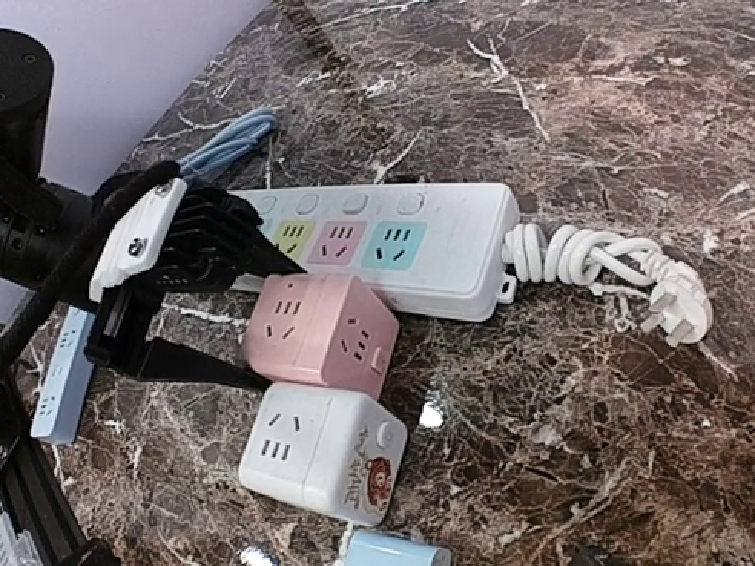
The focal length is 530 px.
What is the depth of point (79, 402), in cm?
43.1
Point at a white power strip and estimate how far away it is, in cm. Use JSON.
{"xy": [424, 243], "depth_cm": 29.2}
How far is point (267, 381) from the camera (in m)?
0.274
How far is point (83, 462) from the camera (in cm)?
40.0
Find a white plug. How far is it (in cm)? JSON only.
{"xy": [324, 448], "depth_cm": 22.5}
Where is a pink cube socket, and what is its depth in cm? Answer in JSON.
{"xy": [321, 330], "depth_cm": 25.6}
